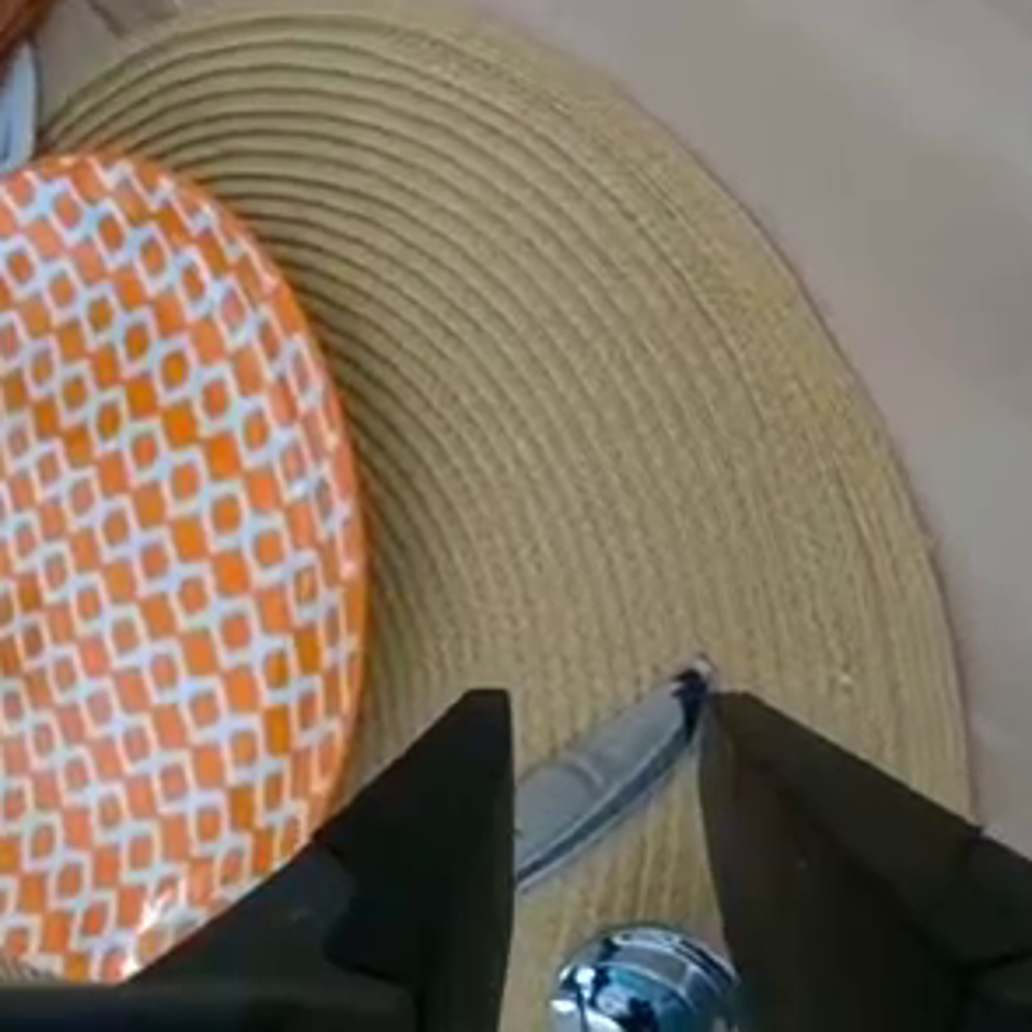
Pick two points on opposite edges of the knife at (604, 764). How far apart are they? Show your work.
Actual span ≈ 1.7 cm
Opposite edges: (584, 738), (637, 807)
Span in the image = √((637 - 584)² + (807 - 738)²) = 87 px
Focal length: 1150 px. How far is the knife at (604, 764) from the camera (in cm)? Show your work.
Depth = focal length × actual span / span in the image = 1150 × 1.7 / 87 = 22.5 cm
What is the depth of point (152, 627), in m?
0.29
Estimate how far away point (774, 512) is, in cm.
21.1
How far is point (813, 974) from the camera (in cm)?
7.9
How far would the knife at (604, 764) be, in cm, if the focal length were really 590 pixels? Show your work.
Depth = focal length × actual span / span in the image = 590 × 1.7 / 87 = 11.5 cm
